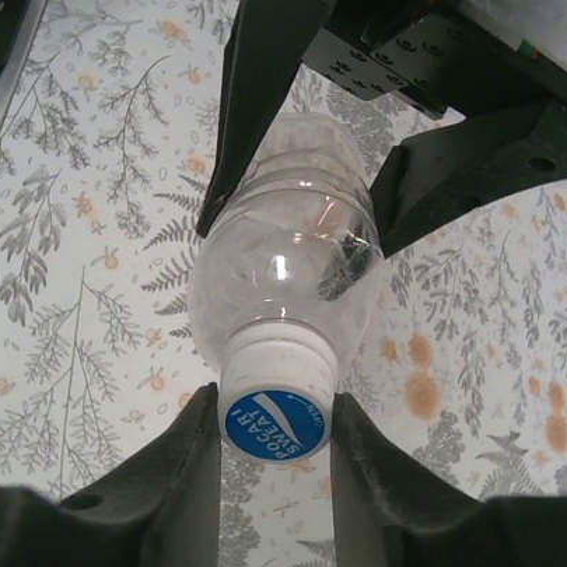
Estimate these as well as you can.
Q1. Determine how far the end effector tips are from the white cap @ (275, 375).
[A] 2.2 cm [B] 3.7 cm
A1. A

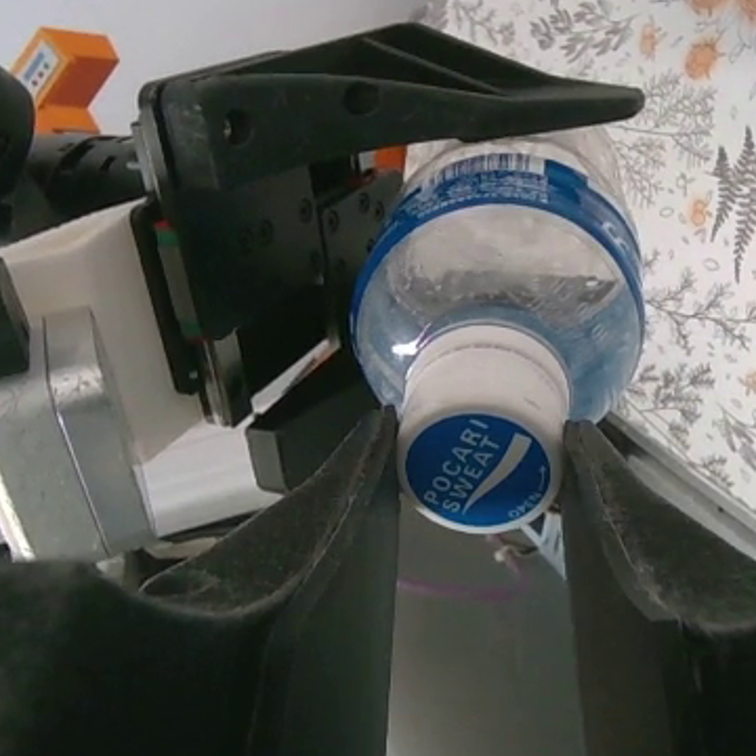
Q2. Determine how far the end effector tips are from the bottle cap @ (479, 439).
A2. 1.5 cm

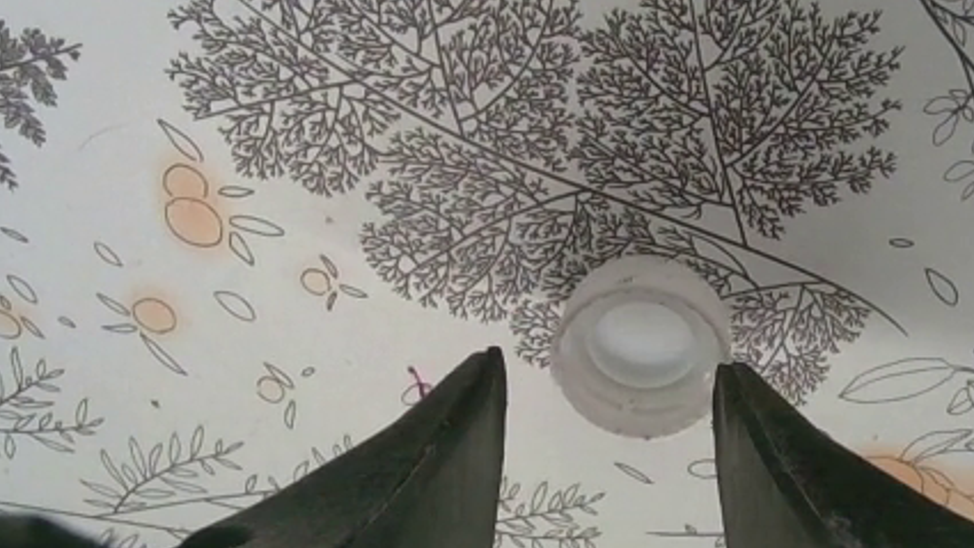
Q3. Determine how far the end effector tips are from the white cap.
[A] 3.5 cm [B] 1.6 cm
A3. B

